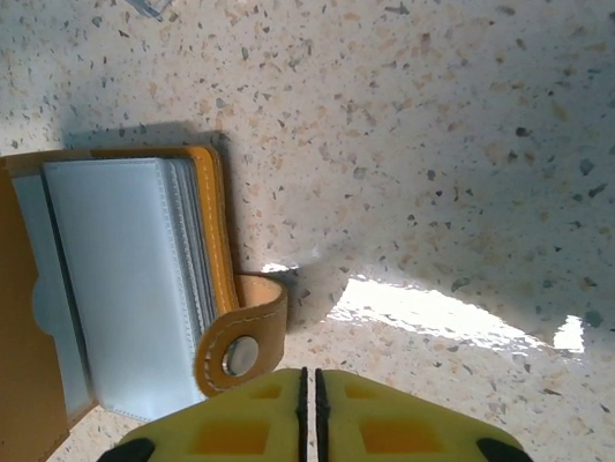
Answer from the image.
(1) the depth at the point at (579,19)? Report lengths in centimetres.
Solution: 8.5 centimetres.
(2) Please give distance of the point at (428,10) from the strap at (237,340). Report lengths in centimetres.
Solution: 8.6 centimetres.
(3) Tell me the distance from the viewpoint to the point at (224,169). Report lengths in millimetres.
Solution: 134 millimetres.
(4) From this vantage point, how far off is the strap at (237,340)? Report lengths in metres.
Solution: 0.107 metres.
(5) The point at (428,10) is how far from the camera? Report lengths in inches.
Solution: 3.8 inches.
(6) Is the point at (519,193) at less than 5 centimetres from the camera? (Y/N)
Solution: N.
